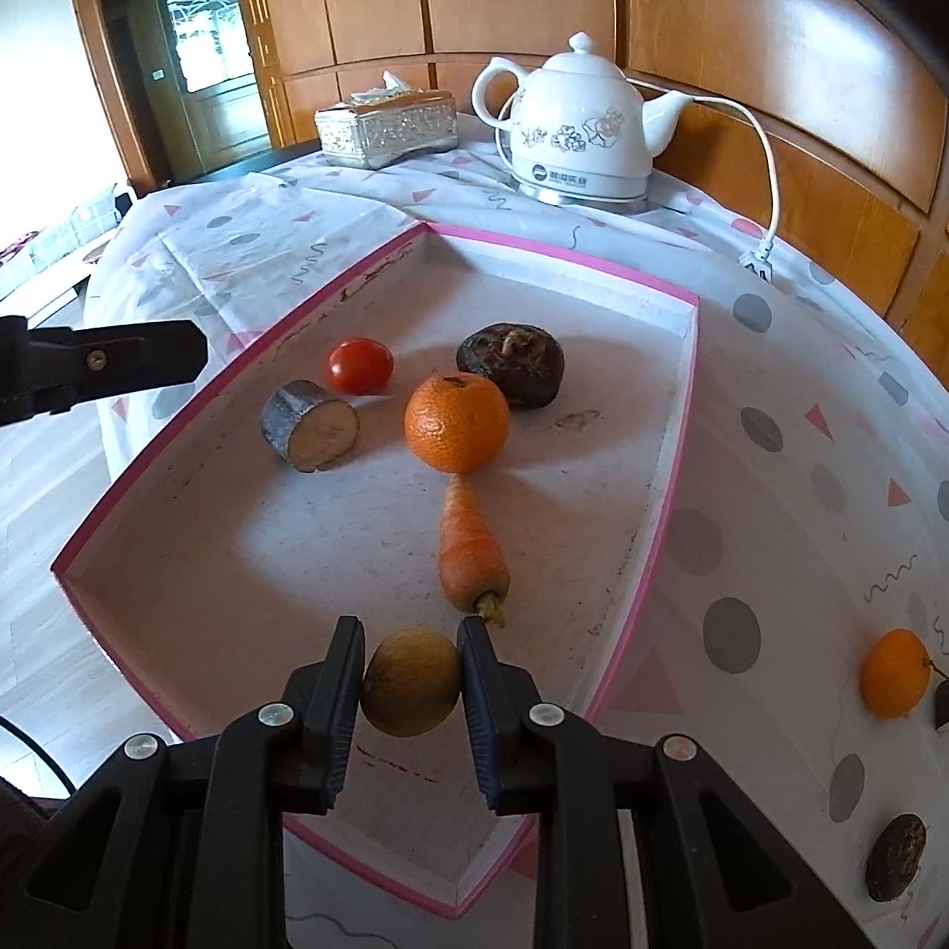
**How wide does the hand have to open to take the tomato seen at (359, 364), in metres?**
0.031 m

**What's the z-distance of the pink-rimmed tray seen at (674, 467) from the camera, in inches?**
5.4 in

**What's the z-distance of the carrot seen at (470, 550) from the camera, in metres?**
0.137 m

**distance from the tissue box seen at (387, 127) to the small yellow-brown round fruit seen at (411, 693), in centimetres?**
62.4 cm

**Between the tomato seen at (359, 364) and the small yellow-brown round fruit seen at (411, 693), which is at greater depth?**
the tomato

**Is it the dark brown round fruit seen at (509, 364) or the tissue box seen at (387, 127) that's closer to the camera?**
the dark brown round fruit

